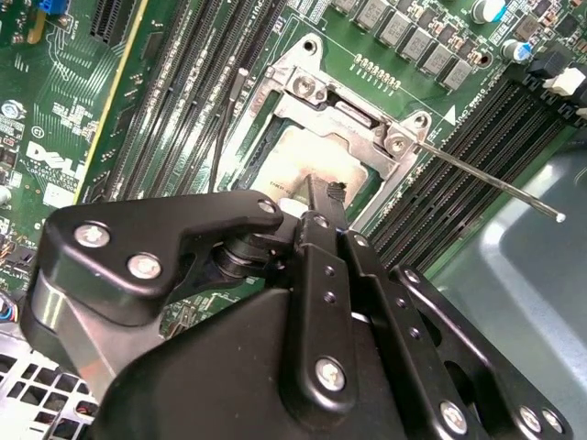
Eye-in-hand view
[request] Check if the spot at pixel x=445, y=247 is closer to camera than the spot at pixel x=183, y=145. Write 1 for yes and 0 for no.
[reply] 0
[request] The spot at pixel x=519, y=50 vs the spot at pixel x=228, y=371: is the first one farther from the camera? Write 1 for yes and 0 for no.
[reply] 1
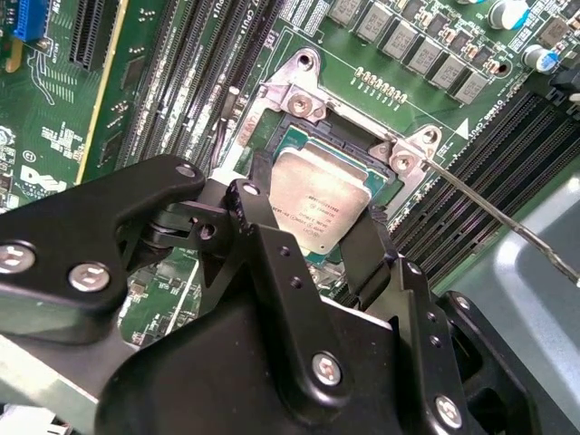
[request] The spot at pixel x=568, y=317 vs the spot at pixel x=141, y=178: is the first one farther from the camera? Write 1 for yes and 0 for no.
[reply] 1
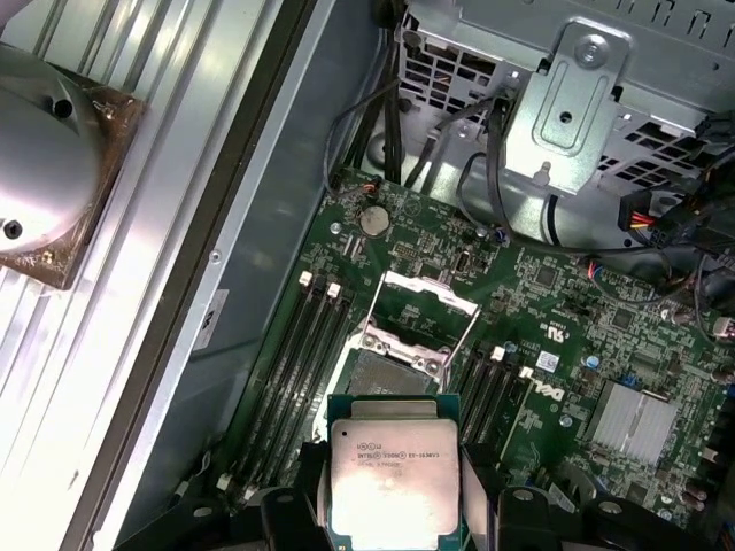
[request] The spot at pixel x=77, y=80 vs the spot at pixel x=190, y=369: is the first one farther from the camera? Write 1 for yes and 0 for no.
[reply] 1
